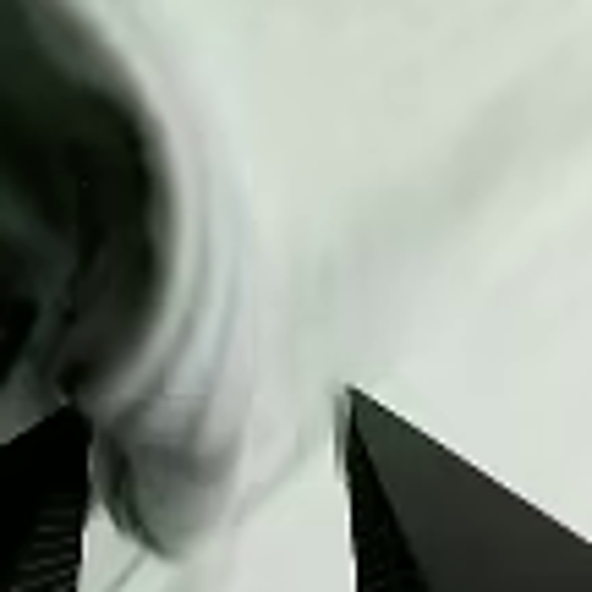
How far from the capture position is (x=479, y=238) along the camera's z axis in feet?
0.87

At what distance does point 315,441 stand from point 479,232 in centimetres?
5.3

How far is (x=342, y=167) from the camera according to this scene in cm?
21.6

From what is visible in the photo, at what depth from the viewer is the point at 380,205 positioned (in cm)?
23.2

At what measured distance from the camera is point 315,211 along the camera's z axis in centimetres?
21.6

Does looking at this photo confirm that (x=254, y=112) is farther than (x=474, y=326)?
No

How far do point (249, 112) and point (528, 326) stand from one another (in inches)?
5.33

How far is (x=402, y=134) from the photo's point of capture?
0.23m

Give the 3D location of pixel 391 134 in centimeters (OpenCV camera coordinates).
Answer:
(1.6, -2.7, 22.2)

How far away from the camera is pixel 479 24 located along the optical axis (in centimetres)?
22.5

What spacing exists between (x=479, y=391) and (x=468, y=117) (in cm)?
8.7

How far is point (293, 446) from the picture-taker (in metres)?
0.25

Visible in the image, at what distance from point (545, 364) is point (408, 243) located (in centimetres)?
9.5

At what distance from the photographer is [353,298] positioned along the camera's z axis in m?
0.24

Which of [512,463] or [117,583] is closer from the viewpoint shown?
[117,583]

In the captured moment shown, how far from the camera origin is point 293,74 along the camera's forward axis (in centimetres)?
19.4

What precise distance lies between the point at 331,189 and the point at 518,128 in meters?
0.05

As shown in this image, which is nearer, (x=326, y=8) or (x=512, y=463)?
(x=326, y=8)

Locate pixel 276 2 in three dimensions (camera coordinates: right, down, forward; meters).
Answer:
(-0.003, -0.041, 0.182)

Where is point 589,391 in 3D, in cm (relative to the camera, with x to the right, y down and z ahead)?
(7.9, 2.6, 36.1)
